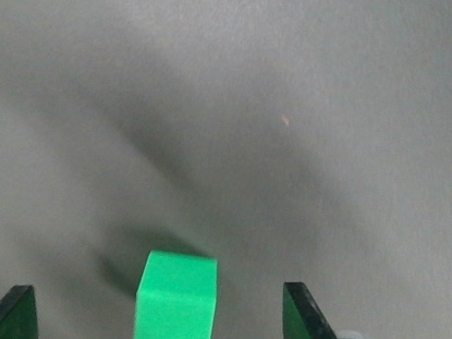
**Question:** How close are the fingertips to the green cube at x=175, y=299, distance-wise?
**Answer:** 2.2cm

